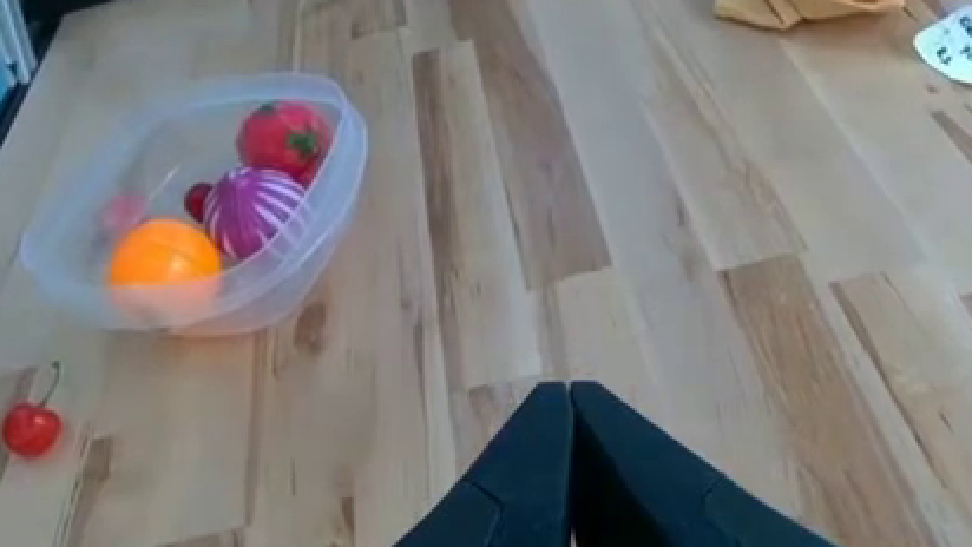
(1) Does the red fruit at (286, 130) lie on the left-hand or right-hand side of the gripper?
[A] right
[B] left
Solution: B
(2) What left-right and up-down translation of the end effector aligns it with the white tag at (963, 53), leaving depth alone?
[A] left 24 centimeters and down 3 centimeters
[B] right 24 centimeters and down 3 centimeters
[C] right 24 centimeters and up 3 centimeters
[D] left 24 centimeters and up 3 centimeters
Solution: C
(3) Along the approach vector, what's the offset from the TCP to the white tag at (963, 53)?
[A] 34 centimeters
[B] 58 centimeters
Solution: A
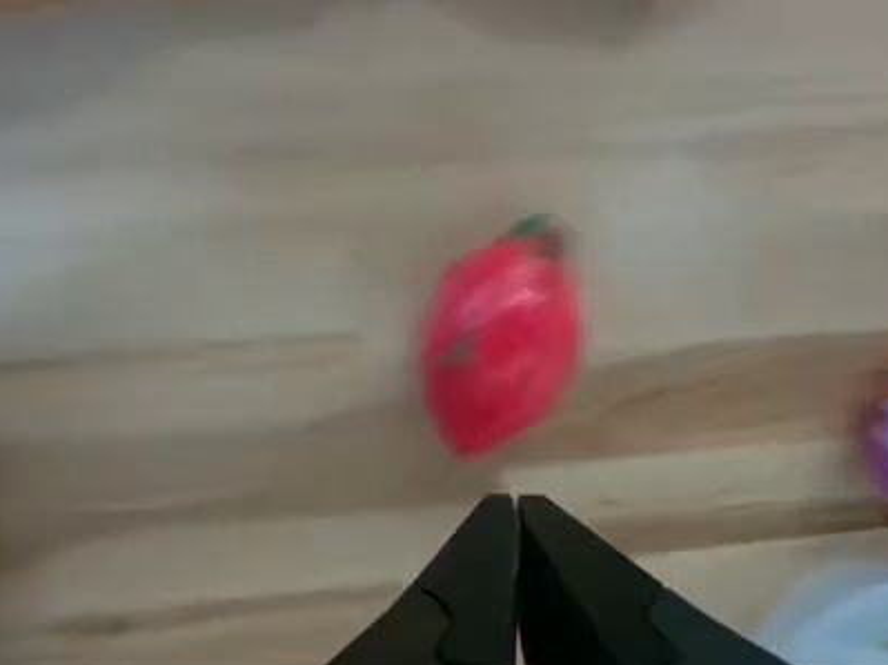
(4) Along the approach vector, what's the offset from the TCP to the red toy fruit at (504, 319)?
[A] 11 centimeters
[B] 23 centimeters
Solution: A
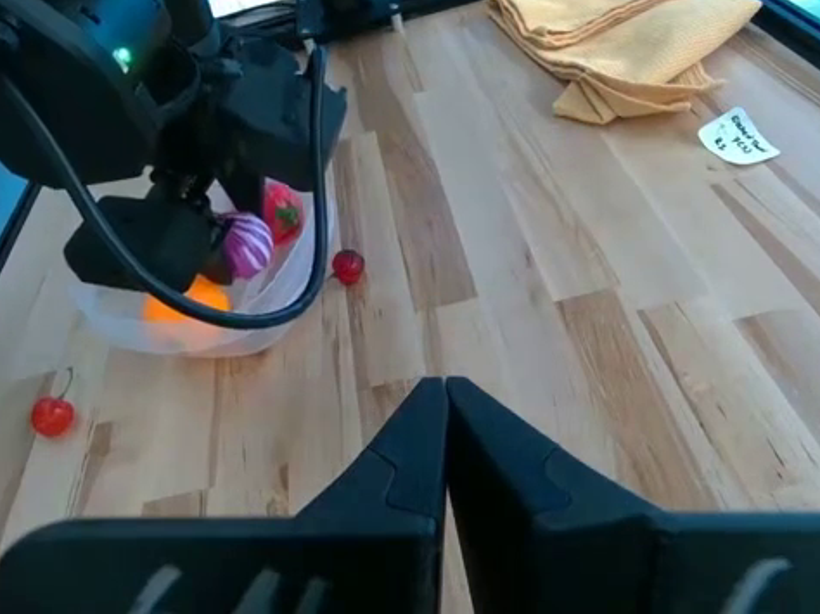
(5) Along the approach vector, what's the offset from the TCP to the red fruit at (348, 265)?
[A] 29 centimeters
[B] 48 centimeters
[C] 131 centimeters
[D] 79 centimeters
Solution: A
